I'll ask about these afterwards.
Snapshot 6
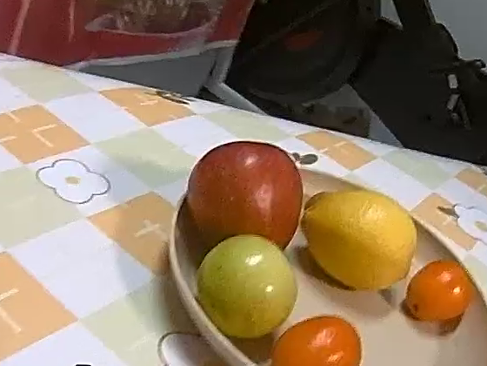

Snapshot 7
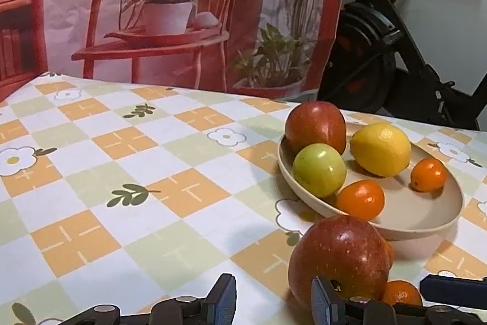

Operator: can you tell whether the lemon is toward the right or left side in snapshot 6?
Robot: Right
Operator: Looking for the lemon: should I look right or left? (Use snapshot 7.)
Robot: Right
